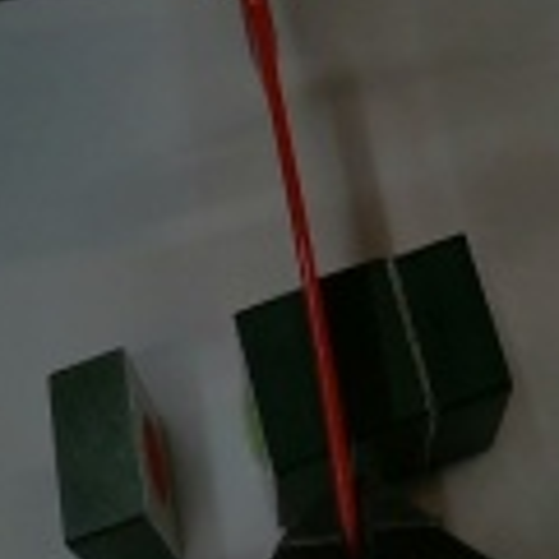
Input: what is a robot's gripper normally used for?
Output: grabbing and holding things
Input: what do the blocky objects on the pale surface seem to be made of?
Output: maybe painted wood or card
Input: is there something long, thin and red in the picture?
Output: yes, a long thin red thing runs down through the photo.
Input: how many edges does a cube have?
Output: a cube has 12 edges.
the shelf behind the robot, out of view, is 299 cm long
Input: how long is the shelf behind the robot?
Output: 299 cm
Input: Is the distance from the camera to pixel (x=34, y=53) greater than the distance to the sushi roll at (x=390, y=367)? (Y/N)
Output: Y.
